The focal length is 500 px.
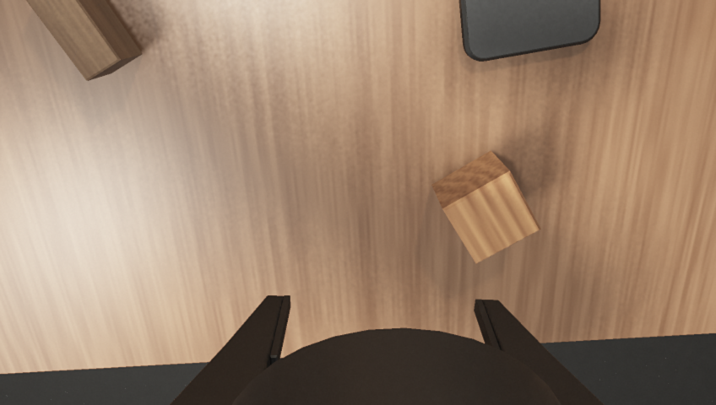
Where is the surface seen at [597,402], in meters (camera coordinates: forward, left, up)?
(0.125, -0.060, -0.050)

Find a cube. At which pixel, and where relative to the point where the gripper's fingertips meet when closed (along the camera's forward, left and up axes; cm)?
(485, 207), offset (8.4, -5.7, 3.2)

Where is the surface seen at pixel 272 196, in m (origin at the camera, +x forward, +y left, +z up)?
(0.289, 0.050, 0.004)

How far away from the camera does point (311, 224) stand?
297 millimetres

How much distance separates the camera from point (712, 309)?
0.33m

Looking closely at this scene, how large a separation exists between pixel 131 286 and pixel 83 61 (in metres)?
0.14

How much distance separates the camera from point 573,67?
264mm

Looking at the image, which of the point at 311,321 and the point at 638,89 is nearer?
the point at 638,89

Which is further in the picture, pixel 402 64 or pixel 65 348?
pixel 65 348

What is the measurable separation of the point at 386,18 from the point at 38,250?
246 mm

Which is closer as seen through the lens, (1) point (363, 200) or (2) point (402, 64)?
(2) point (402, 64)

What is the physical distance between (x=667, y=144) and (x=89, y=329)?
371 mm

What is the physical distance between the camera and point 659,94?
27.1cm

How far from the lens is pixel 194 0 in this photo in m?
0.25

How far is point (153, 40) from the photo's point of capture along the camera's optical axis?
0.838 ft

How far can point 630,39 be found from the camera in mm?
260

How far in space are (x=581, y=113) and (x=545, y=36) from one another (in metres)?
0.05

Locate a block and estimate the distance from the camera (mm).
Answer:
(88, 35), 227 mm

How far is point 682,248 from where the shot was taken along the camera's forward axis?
0.31 meters
